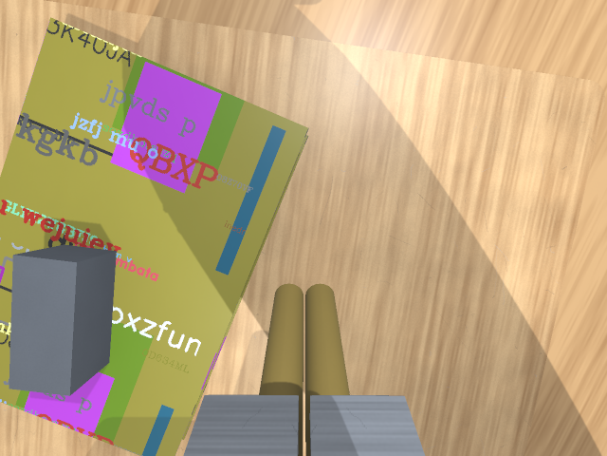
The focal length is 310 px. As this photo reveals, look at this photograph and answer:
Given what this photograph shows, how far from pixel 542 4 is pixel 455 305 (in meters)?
0.184

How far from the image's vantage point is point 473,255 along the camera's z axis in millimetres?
196

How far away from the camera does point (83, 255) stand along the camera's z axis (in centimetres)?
15.8

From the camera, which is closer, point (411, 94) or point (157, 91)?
point (157, 91)

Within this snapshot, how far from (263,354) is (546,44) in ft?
0.836

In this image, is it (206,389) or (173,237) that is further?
(206,389)

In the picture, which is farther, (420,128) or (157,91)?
(420,128)

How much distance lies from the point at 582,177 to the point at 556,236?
38 mm

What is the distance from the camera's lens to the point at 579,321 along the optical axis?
201mm

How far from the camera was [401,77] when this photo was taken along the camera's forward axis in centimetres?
18.6

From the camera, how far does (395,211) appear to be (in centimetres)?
19.4

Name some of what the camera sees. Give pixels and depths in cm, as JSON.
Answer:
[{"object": "block", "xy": [61, 317], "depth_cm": 14.7}, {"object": "book", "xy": [151, 204], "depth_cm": 17.2}]

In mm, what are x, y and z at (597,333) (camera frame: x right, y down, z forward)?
(189, 68, 201)

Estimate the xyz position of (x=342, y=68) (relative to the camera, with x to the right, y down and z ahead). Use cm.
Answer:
(2.3, -9.4, 18.6)

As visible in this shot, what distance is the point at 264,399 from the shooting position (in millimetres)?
72

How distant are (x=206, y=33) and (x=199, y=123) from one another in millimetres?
60

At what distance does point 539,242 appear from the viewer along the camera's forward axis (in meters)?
0.195

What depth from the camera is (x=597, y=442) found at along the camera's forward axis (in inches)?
8.22
